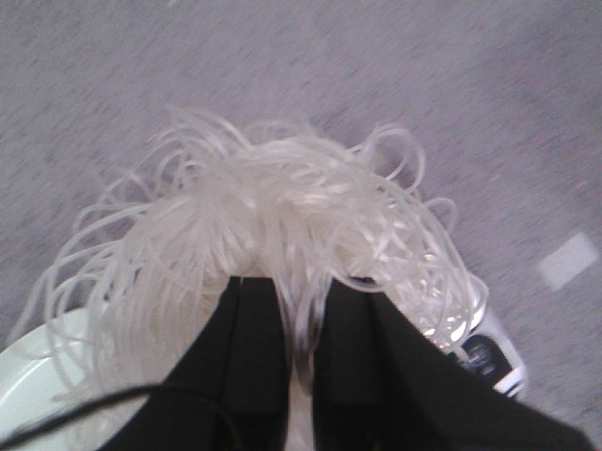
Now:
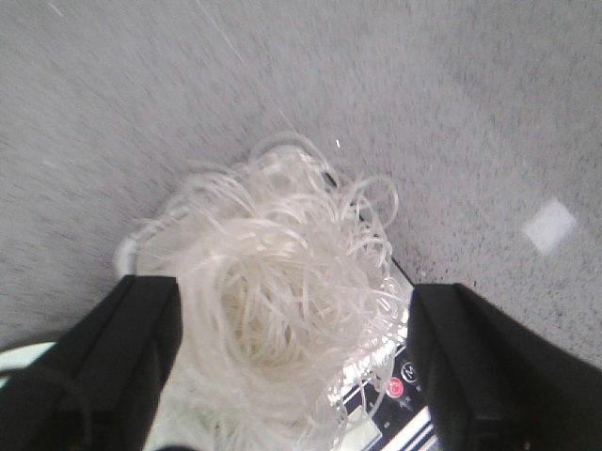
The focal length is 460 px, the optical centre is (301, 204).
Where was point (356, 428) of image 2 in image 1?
hidden
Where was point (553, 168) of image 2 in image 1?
out of view
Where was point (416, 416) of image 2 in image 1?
hidden
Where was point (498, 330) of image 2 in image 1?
on the gripper
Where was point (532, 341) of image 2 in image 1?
on the gripper
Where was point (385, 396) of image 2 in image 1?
hidden
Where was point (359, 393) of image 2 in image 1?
hidden
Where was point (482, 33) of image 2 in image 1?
[546, 57]
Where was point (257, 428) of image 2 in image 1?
hidden
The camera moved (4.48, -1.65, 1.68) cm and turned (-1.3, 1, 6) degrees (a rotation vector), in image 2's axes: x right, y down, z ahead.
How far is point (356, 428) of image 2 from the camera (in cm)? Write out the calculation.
Match in image 1: hidden, so can't triangulate
Depth by eye ~ 26.9 cm
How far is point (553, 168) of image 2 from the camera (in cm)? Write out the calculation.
Match in image 1: out of view, so can't triangulate
Depth by eye ~ 40.4 cm
